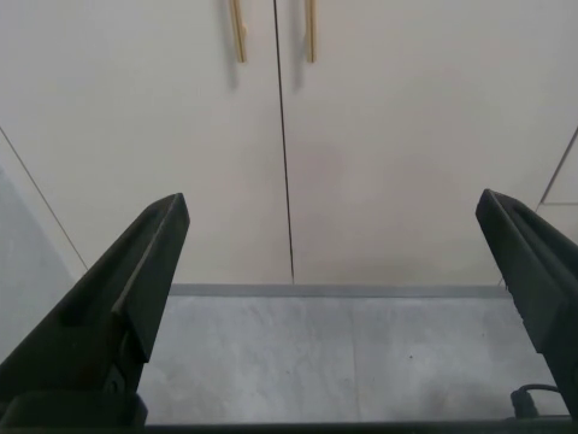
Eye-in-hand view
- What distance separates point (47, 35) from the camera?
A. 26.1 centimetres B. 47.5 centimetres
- B
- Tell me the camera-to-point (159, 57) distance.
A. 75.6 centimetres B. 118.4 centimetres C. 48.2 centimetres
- C
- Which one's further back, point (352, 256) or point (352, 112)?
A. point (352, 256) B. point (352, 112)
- A
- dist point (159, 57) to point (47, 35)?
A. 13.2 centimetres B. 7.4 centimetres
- A
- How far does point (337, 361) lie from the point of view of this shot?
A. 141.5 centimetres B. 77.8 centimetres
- B
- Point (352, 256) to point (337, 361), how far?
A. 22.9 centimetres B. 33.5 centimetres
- A
